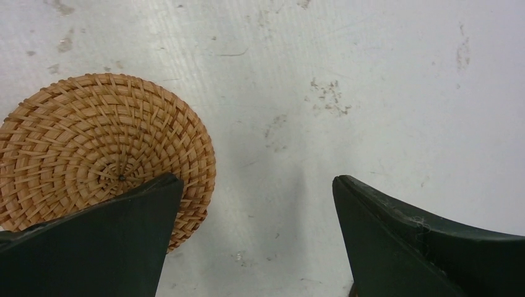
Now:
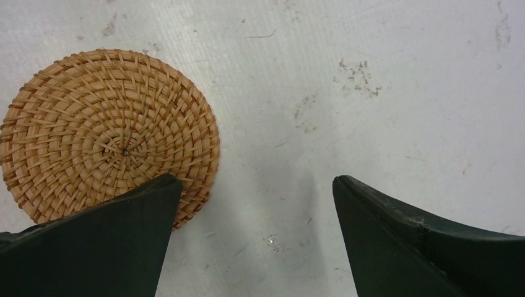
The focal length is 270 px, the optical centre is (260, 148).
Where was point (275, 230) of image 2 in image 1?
[243, 246]
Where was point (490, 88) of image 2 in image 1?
[449, 106]
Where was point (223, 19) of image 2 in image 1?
[193, 36]
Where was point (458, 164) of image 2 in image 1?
[417, 178]
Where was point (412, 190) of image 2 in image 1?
hidden
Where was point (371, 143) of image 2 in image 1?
[338, 161]
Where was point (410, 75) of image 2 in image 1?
[378, 95]
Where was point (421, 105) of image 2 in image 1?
[387, 123]
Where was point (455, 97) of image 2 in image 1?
[418, 115]
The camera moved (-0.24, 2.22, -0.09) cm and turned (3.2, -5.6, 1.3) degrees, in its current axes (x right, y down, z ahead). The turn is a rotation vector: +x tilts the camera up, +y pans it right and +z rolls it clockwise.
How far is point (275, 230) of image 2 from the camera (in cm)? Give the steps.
In image 1: (243, 246)
Lens distortion: small
Without the rotation = (243, 246) rotated by (-3.2, 5.6, -1.3) degrees = (272, 263)
Parallax in y = 263 - 230 = 33 px
Pixels from centre = 263 - 148 = 115 px
Depth = (focal length * move down - pixels from centre * move ahead) / parallax = (270 * 2.22 - 115 * (-0.09)) / 33 = (599.4 - (-10.35)) / 33 = 609.75 / 33 = 18.5 cm
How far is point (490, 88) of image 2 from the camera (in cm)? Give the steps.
In image 1: (449, 106)
Lens distortion: small
Without the rotation = (449, 106) rotated by (-3.2, 5.6, -1.3) degrees = (489, 114)
Parallax in y = 114 - 88 = 26 px
Pixels from centre = 114 - 148 = -34 px
Depth = (focal length * move down - pixels from centre * move ahead) / parallax = (270 * 2.22 - (-34) * (-0.09)) / 26 = (599.4 - 3.06) / 26 = 596.34 / 26 = 22.9 cm
